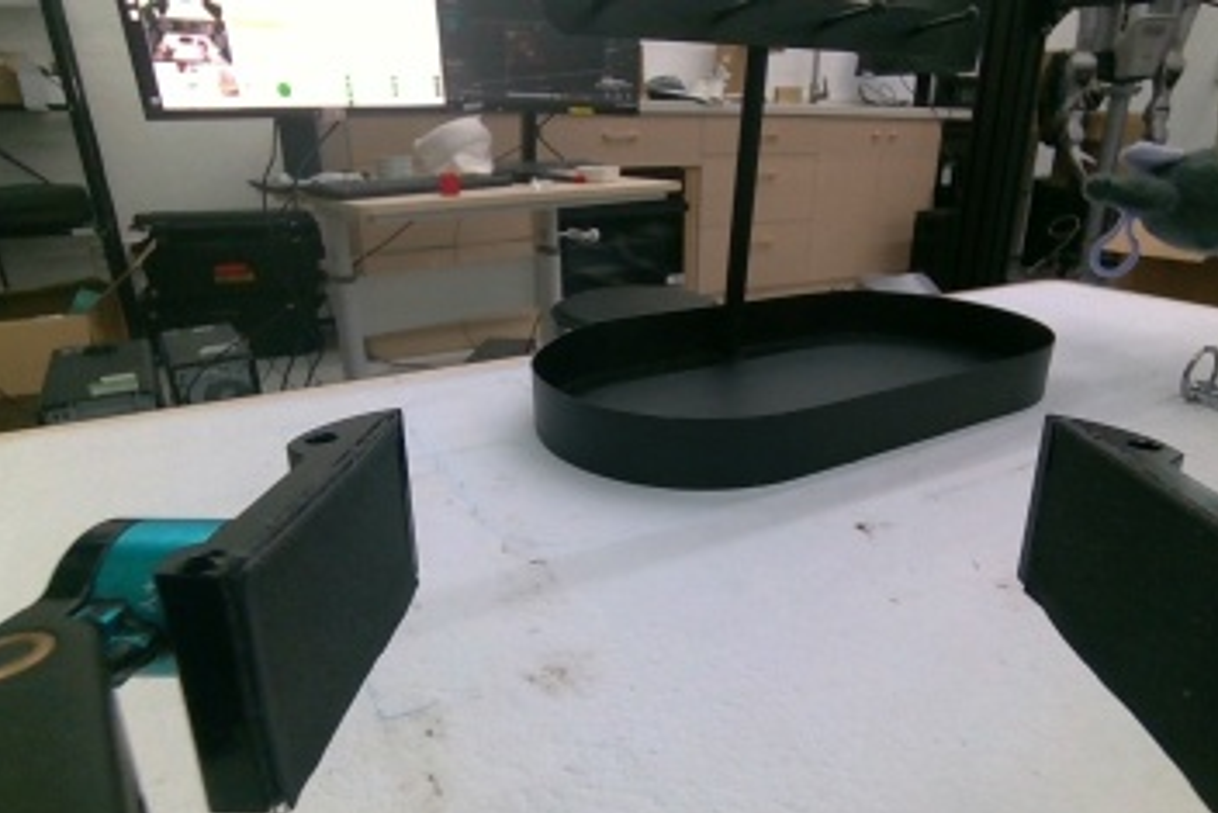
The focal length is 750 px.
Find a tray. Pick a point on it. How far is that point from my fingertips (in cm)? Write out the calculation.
Where the fingertips would meet: pixel (707, 465), depth ~ 11.4 cm
Tray: pixel (752, 392), depth ~ 42.5 cm
Forward = object depth - fingertip depth = 42.5 - 11.4 = 31.1 cm
Right of the fingertips ~ 5.2 cm
Down from the fingertips ~ -2.1 cm
Distance = sqrt(forward**2 + right**2 + down**2) = sqrt(31.1**2 + 5.2**2 + (-2.1)**2) = 31.6 cm
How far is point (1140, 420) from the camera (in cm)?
38.5
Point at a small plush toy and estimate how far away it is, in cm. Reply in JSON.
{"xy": [1212, 198], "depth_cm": 40.7}
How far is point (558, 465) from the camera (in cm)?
33.4
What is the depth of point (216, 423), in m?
0.38
